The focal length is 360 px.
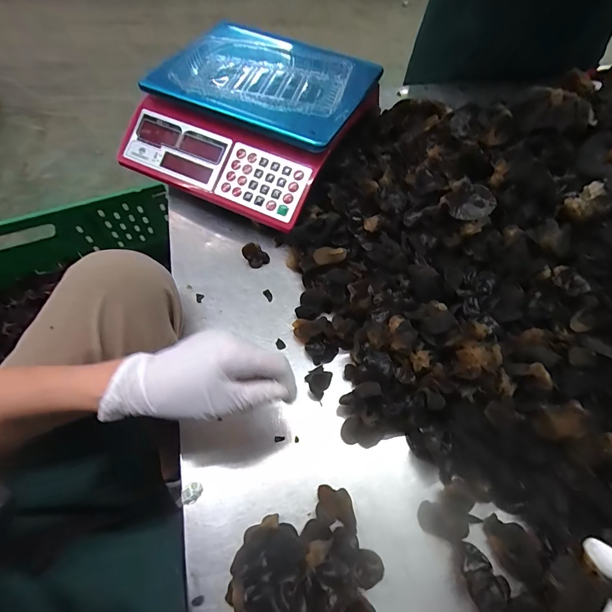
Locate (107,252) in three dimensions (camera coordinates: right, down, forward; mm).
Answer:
(-200, -54, 359)

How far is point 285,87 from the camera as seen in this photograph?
19.96 inches

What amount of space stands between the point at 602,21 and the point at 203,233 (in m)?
0.778

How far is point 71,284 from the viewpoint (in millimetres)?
340

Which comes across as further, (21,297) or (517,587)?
(21,297)

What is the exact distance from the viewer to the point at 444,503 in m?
0.337

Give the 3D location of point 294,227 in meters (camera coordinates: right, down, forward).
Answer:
(-0.016, -0.103, 0.468)

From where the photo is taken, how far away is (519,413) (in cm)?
33.6

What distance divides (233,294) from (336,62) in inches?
14.20

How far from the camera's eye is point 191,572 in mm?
308

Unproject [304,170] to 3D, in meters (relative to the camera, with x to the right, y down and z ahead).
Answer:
(-0.002, -0.180, 0.471)

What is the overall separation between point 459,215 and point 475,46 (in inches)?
18.68

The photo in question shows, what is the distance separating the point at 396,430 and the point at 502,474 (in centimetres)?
10.0

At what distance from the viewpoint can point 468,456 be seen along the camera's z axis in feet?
1.130

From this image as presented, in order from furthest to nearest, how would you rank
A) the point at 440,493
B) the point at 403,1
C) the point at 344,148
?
the point at 403,1 → the point at 344,148 → the point at 440,493

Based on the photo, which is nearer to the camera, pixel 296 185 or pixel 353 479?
pixel 353 479

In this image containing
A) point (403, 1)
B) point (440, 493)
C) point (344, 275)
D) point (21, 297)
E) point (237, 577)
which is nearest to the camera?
point (237, 577)

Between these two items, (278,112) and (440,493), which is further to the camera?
(278,112)

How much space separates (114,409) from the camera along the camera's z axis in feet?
0.842

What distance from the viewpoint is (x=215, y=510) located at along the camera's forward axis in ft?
1.099

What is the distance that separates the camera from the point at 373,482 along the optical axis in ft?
1.146

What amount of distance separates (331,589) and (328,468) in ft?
0.329

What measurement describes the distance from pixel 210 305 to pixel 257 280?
0.068 metres
